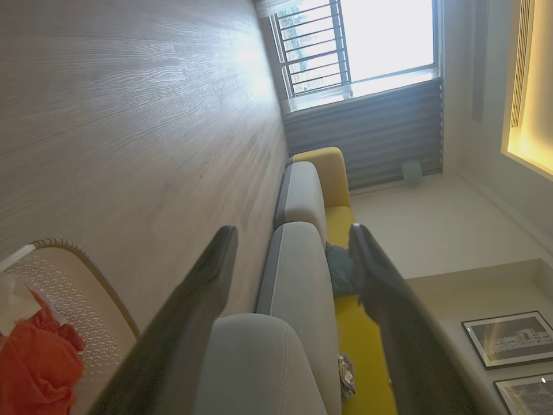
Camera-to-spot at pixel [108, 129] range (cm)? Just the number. 70
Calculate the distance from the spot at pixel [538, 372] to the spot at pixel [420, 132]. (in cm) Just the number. 265
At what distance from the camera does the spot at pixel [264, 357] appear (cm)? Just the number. 67
